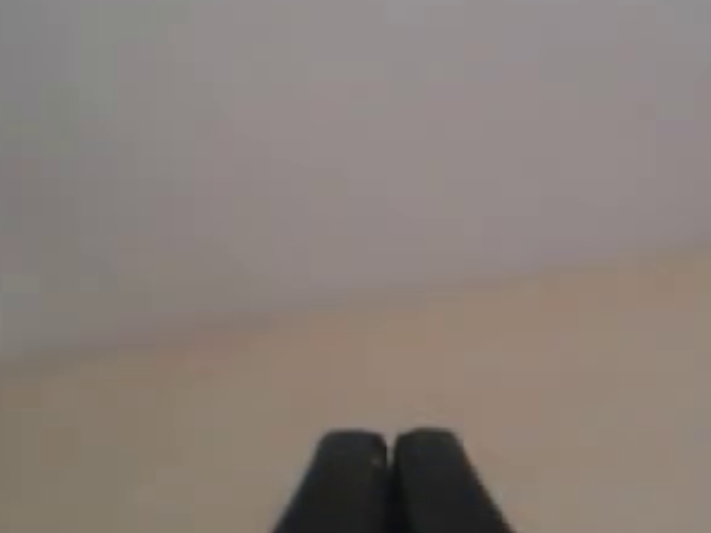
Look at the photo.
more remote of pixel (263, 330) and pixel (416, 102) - pixel (263, 330)
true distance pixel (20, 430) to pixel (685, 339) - 35 centimetres
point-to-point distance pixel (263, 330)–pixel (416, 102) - 17 centimetres
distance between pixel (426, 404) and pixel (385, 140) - 13 centimetres
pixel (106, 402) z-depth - 65 centimetres
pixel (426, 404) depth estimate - 59 centimetres
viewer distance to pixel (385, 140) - 59 centimetres
